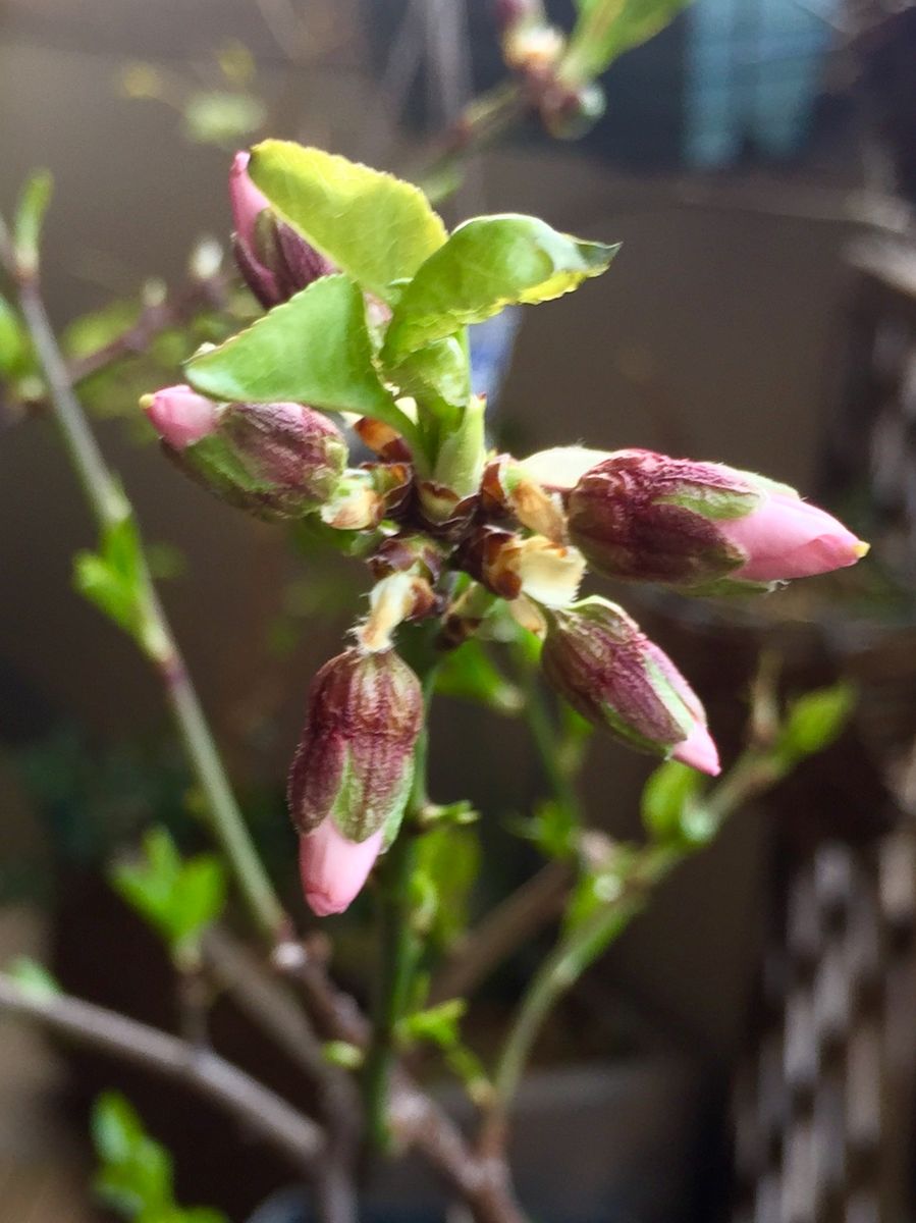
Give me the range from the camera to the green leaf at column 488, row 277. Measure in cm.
Roughly 6.6 cm.
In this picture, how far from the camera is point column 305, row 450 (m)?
Looks like 0.073 m.
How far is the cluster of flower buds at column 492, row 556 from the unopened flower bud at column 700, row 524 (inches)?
approx 0.4 in
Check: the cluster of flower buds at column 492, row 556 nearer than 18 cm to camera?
yes
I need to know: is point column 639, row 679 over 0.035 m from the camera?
yes
